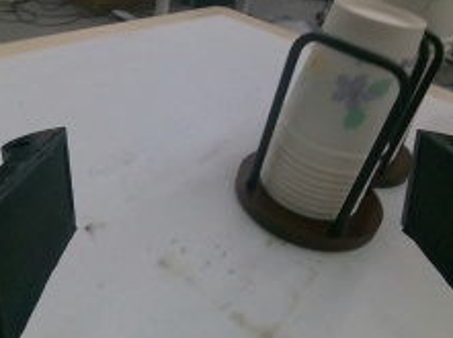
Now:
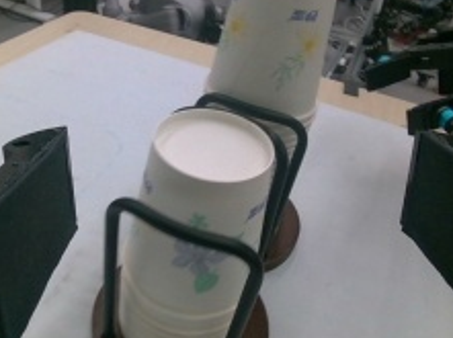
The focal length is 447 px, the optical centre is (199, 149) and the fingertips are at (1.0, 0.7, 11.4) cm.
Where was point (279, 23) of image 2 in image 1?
out of view
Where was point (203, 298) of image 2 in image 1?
[348, 135]
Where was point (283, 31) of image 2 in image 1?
out of view
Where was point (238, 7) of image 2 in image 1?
out of view
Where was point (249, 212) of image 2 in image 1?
[402, 59]
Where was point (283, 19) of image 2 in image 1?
out of view
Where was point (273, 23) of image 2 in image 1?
out of view
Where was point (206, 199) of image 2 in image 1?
[375, 38]
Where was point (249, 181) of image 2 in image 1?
[409, 29]
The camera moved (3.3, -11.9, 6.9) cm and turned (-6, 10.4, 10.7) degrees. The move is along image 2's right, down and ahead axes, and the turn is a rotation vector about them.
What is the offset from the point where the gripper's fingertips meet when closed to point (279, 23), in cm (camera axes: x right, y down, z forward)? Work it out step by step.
Match in image 1: out of view, so can't triangulate
Depth ≈ 23.0 cm
Right of the camera = (x - centre x) × depth / focal length = (279 - 199) × 23.0 / 447 = 4.1 cm
Down from the camera = (y - centre y) × depth / focal length = (23 - 149) × 23.0 / 447 = -6.5 cm
Offset = (right, down, depth) - fingertips = (4.1, -6.5, 23.0) - (1.0, 0.7, 11.4) = (3.1, -7.2, 11.6) cm
Between the fingers? no
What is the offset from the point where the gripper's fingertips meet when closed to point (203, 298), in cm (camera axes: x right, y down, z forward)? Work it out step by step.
Match in image 1: (348, 135)
Lens distortion: small
Without the rotation = (348, 135) rotated by (6, -10.4, -10.7) degrees = (254, 70)
Shift in y = 70 - 298 = -228 px
Pixels from centre = 70 - 149 = -79 px
Depth = (focal length × move down - pixels from centre × move ahead) / shift = (447 × (-11.9) - (-79) × 6.9) / (-228) = (-5319.3 - (-545.1)) / (-228) = -4774.2 / (-228) = 20.9 cm
Right of the camera = (x - centre x) × depth / focal length = (203 - 199) × 20.9 / 447 = 0.2 cm
Down from the camera = (y - centre y) × depth / focal length = (298 - 149) × 20.9 / 447 = 7.0 cm
Offset = (right, down, depth) - fingertips = (0.2, 7.0, 20.9) - (1.0, 0.7, 11.4) = (-0.8, 6.3, 9.5) cm
Between the fingers? no
